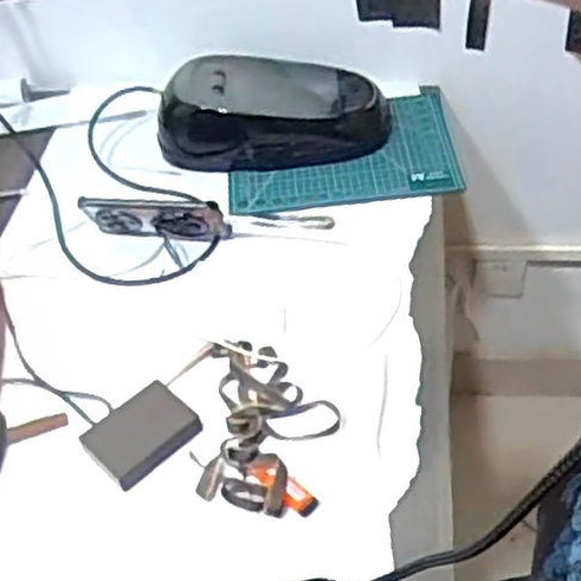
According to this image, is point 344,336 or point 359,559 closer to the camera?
point 359,559

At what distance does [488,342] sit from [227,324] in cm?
83.8

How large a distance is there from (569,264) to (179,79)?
737mm

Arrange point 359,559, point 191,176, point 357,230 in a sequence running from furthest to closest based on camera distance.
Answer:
1. point 191,176
2. point 357,230
3. point 359,559

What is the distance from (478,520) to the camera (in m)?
1.648

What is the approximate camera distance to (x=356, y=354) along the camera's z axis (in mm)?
867

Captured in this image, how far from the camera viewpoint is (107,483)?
799mm

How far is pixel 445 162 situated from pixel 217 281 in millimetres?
346

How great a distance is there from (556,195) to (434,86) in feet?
0.982

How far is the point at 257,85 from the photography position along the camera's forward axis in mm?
1122

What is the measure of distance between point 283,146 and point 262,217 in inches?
4.60

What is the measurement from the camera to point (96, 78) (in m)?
1.196

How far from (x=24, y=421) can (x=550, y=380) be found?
1140 millimetres

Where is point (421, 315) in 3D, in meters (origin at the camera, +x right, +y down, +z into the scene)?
(0.144, 0.027, 0.912)

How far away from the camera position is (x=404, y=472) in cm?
77.5

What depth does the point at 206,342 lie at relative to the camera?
90.1cm

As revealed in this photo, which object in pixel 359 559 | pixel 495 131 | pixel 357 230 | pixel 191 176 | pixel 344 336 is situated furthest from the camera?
pixel 495 131

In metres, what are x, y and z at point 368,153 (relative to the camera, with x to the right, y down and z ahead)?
(0.103, -0.180, 1.107)

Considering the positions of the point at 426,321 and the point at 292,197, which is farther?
the point at 292,197

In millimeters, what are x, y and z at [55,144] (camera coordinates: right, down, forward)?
(-320, -198, 1181)

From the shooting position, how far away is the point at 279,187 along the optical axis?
3.533 ft

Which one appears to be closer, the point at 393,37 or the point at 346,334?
the point at 346,334

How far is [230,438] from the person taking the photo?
0.804 meters
